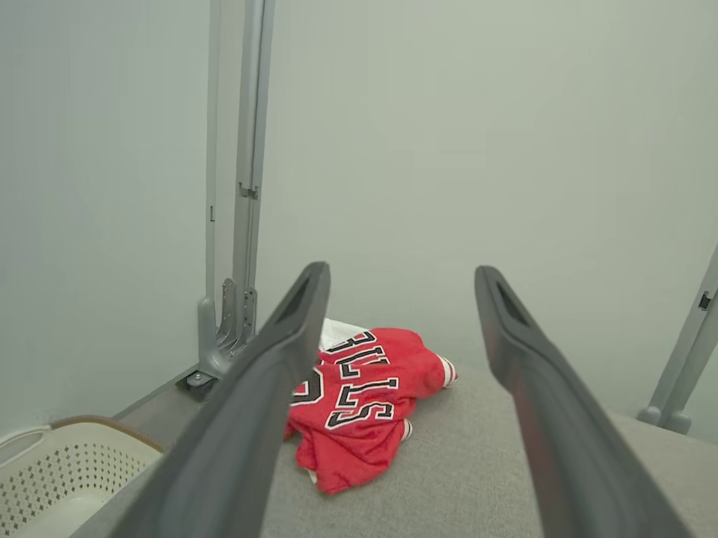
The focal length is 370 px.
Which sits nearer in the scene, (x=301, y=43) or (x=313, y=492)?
(x=313, y=492)

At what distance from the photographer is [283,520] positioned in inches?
10.86

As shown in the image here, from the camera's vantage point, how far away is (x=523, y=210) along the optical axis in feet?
1.988

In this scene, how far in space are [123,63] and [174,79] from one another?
88 millimetres

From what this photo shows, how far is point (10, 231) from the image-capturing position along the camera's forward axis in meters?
0.483

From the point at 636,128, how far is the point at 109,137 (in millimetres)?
820

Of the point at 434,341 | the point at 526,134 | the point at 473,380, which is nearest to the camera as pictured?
the point at 473,380

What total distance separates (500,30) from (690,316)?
23.20 inches

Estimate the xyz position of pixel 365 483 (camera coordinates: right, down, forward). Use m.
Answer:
(0.006, 0.180, 0.309)

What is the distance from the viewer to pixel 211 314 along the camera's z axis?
2.761 feet

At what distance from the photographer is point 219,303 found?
2.854 ft

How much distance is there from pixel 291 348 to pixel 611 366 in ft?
2.530

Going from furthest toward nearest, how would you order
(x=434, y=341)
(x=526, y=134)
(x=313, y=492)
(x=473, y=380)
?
(x=434, y=341)
(x=526, y=134)
(x=473, y=380)
(x=313, y=492)

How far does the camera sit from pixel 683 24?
18.17 inches

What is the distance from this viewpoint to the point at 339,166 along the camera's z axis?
2.177 ft

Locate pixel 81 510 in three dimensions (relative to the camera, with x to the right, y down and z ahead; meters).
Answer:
(-0.450, 0.394, 0.608)

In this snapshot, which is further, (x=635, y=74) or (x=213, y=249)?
(x=213, y=249)

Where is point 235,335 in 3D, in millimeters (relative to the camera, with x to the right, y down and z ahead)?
(-288, 157, 890)

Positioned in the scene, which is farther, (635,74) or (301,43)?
(301,43)

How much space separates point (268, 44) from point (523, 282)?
2.028 ft

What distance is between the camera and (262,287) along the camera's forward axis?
2.638 ft

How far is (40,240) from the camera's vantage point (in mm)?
518

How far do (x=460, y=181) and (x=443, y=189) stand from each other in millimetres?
31
